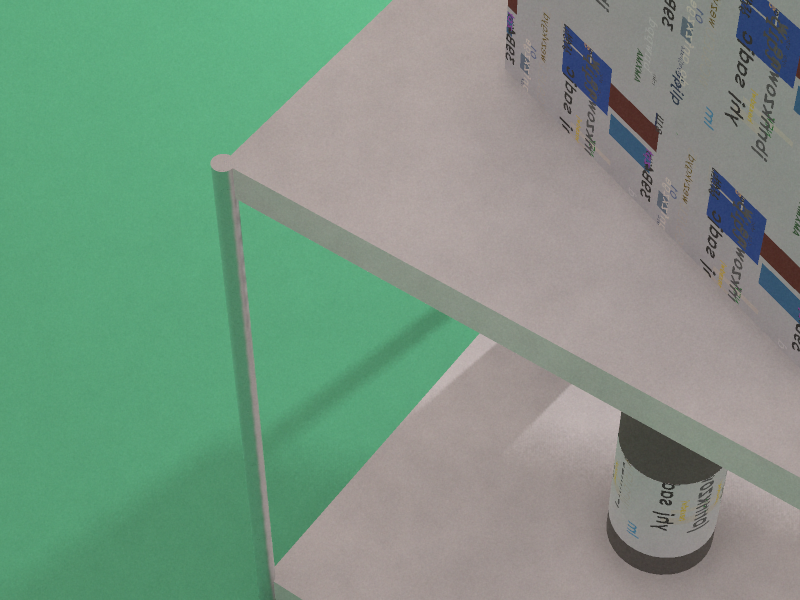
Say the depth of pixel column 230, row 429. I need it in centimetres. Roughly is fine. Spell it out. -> One hundred four centimetres.
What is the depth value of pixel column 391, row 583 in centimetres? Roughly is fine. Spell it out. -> Ninety-six centimetres.
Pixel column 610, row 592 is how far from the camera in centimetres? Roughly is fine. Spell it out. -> Ninety-six centimetres.
